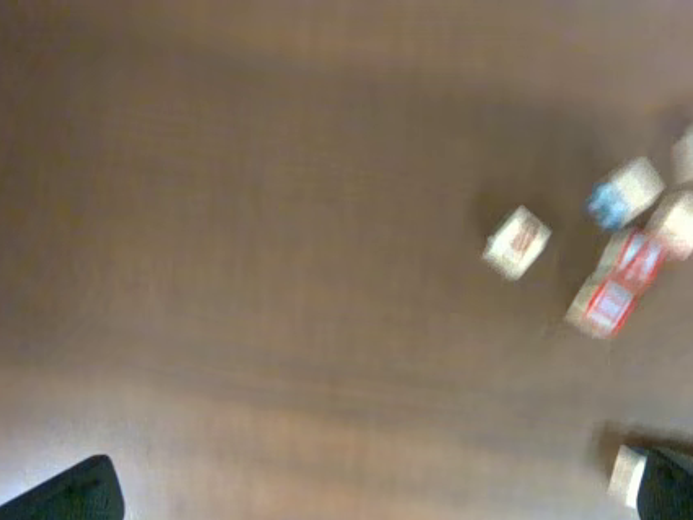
Is the cube seen at x=519, y=238 less than 0.1 m from the gripper's fingertips? True or false?
false
